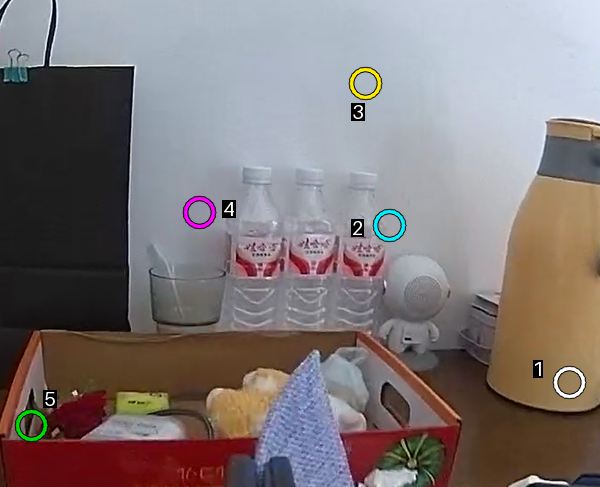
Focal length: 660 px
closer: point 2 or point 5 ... Point 5.
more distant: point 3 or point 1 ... Point 3.
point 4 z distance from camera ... 77.0 cm.
